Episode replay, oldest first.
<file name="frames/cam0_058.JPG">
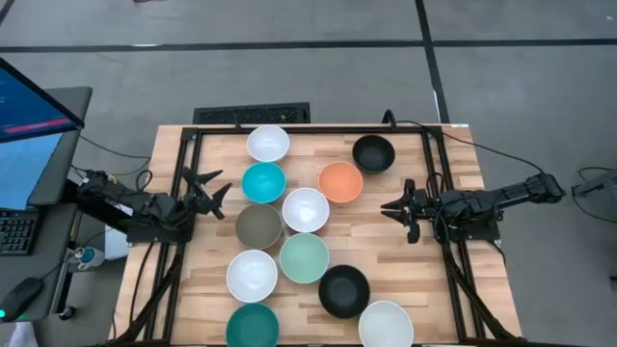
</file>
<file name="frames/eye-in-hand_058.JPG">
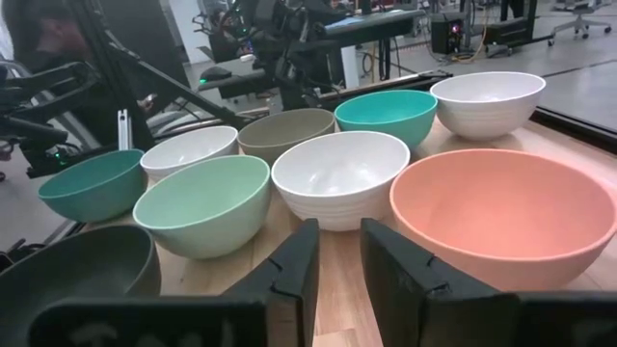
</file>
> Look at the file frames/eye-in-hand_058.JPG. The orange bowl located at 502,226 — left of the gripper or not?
no
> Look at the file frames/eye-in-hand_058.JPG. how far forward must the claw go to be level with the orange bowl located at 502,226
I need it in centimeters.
17.0 centimetres
